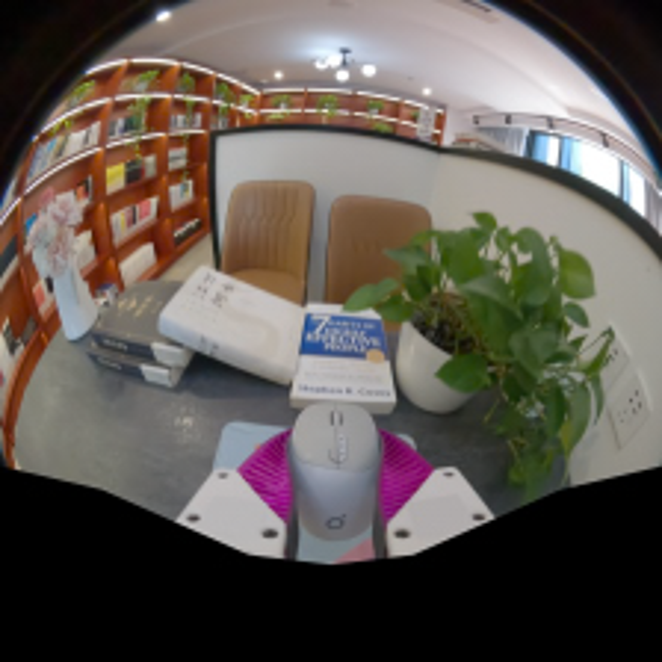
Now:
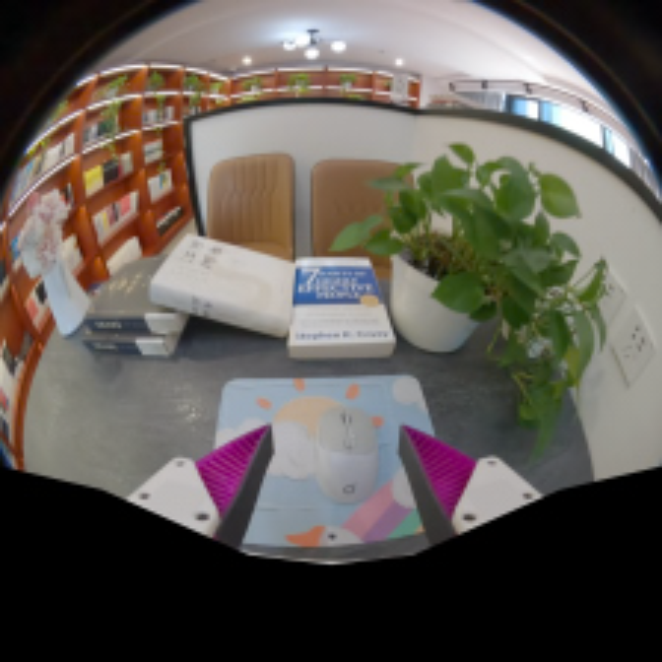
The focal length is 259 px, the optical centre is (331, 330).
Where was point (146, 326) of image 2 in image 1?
[152, 354]
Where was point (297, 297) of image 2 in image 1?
[304, 345]
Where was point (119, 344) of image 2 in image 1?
[124, 365]
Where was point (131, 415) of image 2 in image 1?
[131, 438]
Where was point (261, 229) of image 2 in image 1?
[276, 257]
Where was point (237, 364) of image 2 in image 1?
[239, 407]
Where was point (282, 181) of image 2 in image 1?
[301, 212]
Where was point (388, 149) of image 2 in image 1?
[409, 187]
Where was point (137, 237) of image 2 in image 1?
[153, 244]
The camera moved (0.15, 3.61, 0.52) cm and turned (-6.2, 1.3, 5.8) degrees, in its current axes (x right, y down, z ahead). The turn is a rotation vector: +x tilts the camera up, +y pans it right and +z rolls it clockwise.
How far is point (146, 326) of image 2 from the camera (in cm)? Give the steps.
Match in image 1: (152, 354)
Lens distortion: too large to triangulate
Estimated depth: about 31.6 cm
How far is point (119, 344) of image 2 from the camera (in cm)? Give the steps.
Match in image 1: (124, 365)
Lens distortion: too large to triangulate
Estimated depth: about 31.6 cm
